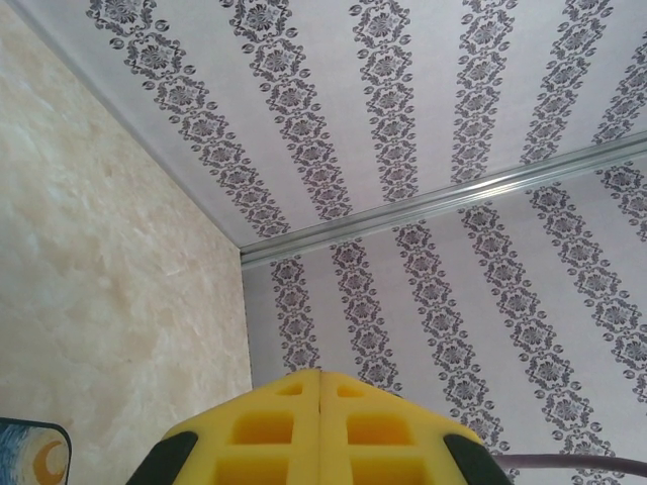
**Estimate the camera's range to the point at column 143, row 343.
(a) 26.8 centimeters (b) 94.9 centimeters (c) 62.3 centimeters (d) 40.9 centimeters**
(d)

**What's the distance from my viewpoint to the point at column 236, row 72?
(a) 26.7 centimeters (b) 50.1 centimeters**
(b)

**Kindly provide the distance between the point at column 382, row 42 and the point at column 277, row 373.
(a) 13.7 centimeters (b) 57.1 centimeters (c) 28.0 centimeters (d) 116.4 centimeters**
(b)

**Depth estimate for the point at column 74, row 297, please.
(a) 95.4 centimeters (b) 19.7 centimeters (c) 33.4 centimeters (d) 56.4 centimeters**
(c)

